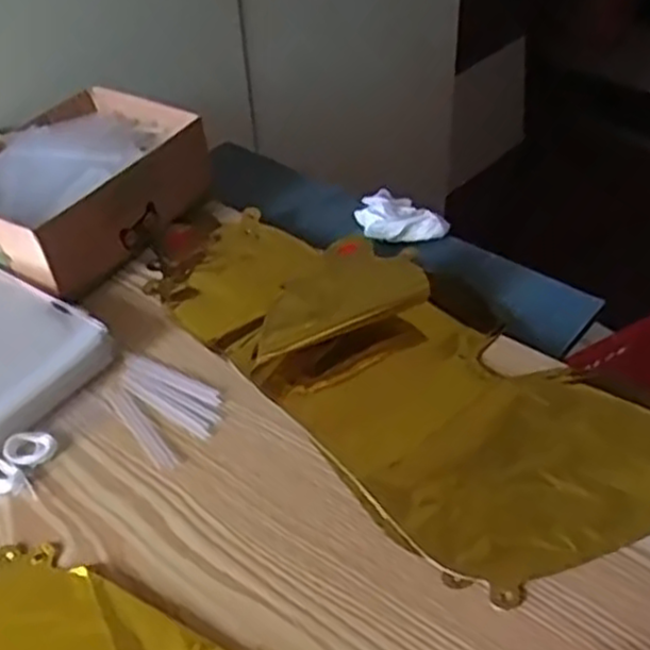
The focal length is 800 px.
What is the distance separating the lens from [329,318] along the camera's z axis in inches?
21.59

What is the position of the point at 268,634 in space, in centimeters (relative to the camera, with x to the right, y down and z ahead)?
(-2.9, 15.8, 40.4)

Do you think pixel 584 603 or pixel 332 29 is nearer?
pixel 584 603

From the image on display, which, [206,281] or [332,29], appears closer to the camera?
[206,281]

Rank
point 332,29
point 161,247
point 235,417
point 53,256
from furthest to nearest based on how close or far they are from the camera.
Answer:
point 332,29 → point 161,247 → point 53,256 → point 235,417

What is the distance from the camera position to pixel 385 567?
43.1cm

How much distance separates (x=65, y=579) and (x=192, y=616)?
2.92 inches

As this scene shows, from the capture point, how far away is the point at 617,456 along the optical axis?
1.601 ft

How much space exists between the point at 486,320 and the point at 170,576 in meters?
0.302

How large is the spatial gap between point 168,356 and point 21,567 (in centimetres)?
17.4

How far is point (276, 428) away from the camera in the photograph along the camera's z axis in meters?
0.506

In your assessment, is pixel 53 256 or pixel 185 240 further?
pixel 185 240

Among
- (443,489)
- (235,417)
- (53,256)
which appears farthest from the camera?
(53,256)

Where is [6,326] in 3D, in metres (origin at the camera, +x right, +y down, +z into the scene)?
(-0.220, 0.001, 0.555)

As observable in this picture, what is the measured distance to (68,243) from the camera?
59.2 cm

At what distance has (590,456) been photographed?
1.619ft

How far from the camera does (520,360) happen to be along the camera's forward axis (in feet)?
1.790

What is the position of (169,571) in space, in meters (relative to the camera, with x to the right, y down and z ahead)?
(-0.085, 0.135, 0.434)

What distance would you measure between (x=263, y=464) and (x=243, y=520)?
0.136 feet

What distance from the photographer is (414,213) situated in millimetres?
667

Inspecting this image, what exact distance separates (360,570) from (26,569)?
0.183 metres

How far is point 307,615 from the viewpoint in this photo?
41.3 centimetres

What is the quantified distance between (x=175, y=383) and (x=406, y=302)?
0.167 m
